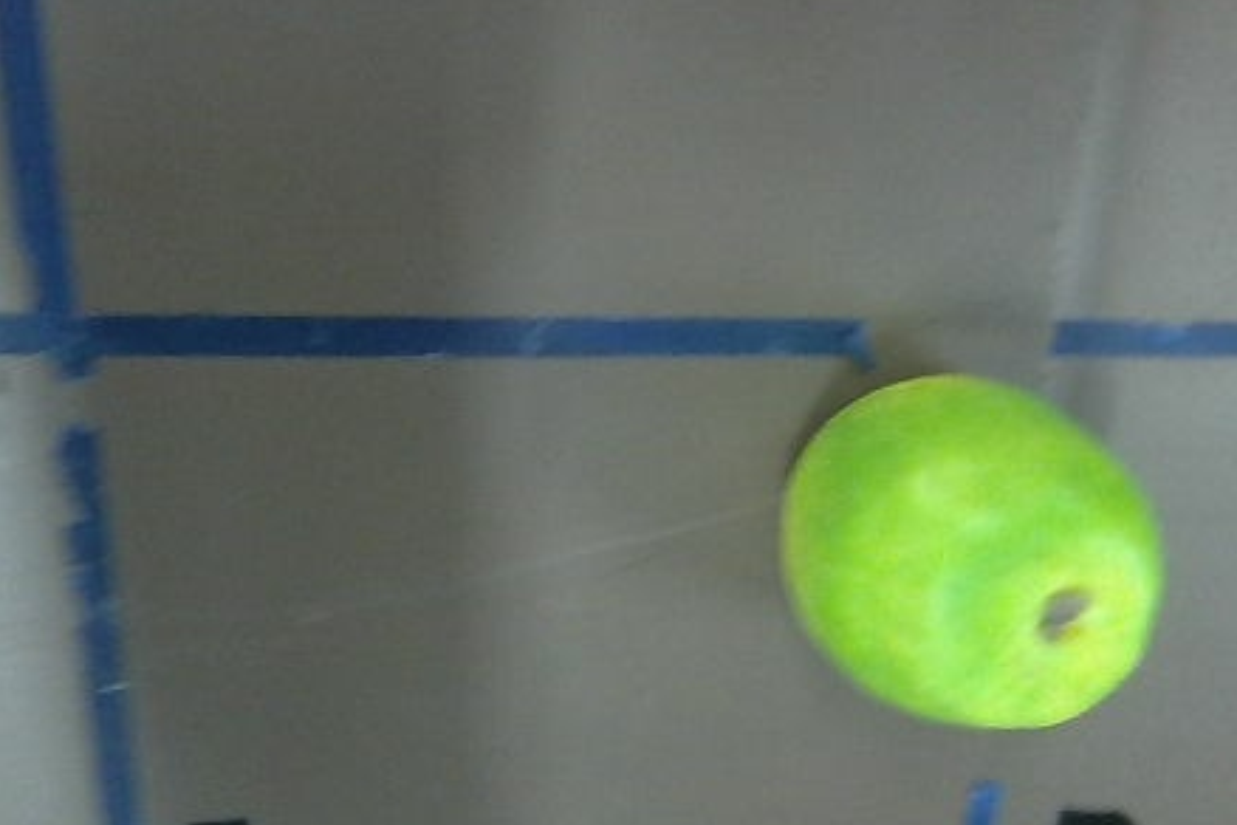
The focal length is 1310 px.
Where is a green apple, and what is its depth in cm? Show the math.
Location: (972, 555)
Edges: (833, 418), (1108, 693)
Size in the image = √((1108 - 833)² + (693 - 418)²) = 389 px
Physical size ≈ 8.5 cm
Distance from the camera = focal length × physical size / size in the image = 1310 × 8.5 / 389 = 28.6 cm
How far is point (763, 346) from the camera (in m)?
0.316
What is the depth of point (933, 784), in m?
0.374
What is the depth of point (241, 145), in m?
0.277
